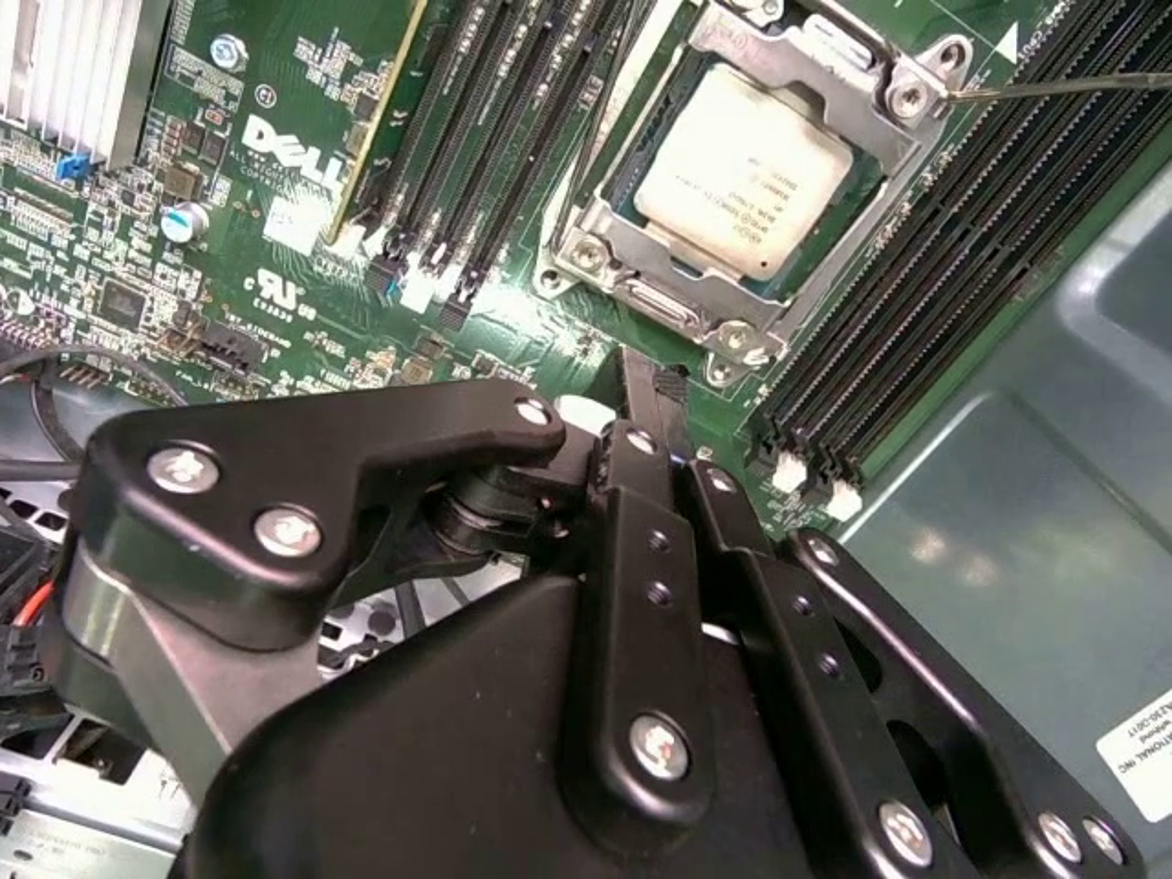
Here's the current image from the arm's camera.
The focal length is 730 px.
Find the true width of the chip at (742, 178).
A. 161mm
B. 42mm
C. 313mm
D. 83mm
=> B
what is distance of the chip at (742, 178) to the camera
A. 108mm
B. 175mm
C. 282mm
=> B
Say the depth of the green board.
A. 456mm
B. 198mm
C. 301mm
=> B
